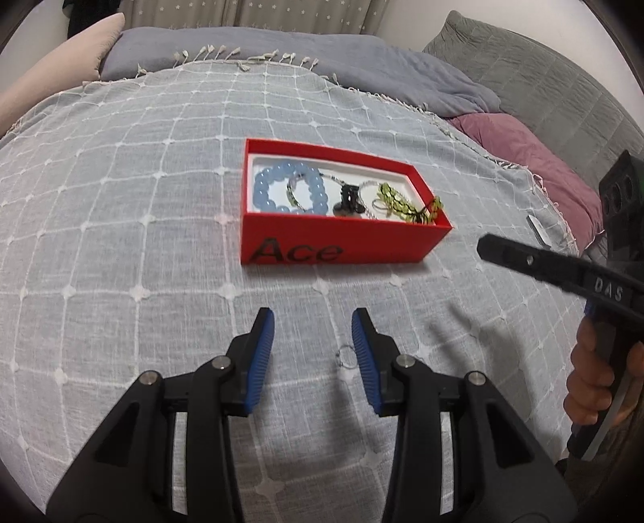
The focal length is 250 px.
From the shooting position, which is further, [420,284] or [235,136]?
[235,136]

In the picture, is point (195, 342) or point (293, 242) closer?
point (195, 342)

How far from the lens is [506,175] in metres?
0.48

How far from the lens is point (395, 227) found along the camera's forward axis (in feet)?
0.59

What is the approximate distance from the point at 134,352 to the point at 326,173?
213mm

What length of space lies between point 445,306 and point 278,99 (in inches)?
17.36

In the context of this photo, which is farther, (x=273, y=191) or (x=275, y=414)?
(x=273, y=191)

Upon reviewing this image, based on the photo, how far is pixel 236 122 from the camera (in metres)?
0.31

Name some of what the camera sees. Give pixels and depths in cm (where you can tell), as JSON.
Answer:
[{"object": "pink pillow", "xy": [523, 161]}, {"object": "blue-grey blanket", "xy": [322, 60], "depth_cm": 52.1}, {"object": "blue bead bracelet", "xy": [288, 191]}, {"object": "red box", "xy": [306, 248], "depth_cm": 18.3}, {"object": "green bead string", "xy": [397, 203]}, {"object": "grey-white checked cover", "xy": [121, 241], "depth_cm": 16.7}]

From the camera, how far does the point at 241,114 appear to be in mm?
332

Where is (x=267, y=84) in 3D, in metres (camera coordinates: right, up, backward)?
(-0.096, 0.368, -0.444)

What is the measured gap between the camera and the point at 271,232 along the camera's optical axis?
162mm

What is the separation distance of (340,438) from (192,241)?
18.5 cm

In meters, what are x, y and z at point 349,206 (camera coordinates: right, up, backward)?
(0.029, 0.037, -0.189)

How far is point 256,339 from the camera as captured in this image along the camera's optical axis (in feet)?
0.30

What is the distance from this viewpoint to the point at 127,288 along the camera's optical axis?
0.15 m

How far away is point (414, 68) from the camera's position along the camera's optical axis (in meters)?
0.82

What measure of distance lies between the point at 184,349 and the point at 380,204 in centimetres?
19.9
